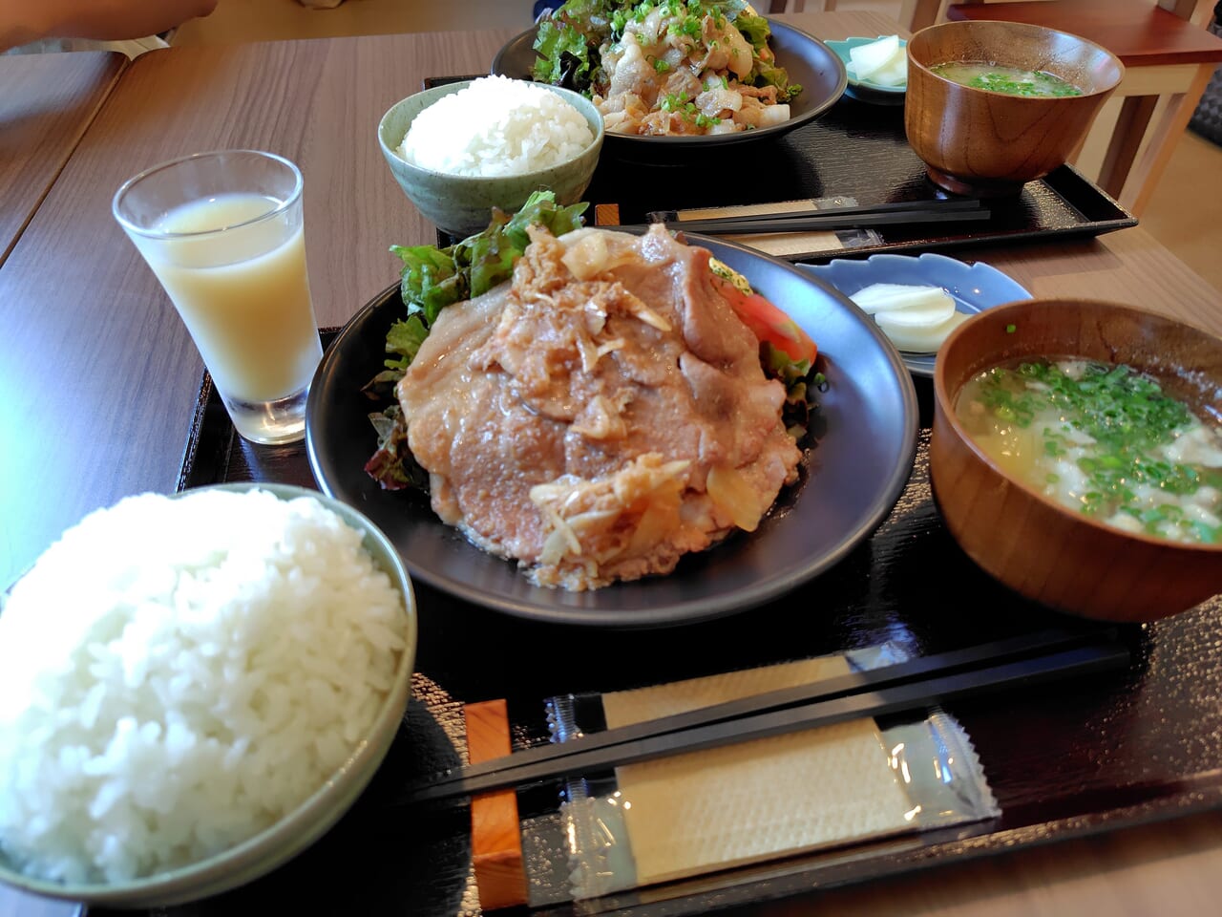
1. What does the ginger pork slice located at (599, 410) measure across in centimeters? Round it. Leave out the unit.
14
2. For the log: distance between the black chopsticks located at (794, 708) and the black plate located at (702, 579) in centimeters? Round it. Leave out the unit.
5
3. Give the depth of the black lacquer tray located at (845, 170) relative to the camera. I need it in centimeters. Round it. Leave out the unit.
56
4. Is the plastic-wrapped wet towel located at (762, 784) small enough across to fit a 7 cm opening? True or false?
True.
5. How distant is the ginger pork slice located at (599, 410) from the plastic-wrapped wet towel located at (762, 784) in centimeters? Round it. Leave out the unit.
13
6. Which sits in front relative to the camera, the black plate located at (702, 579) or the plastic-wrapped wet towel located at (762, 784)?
plastic-wrapped wet towel
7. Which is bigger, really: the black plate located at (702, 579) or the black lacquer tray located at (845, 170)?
black lacquer tray
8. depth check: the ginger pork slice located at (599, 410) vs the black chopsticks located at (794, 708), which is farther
ginger pork slice
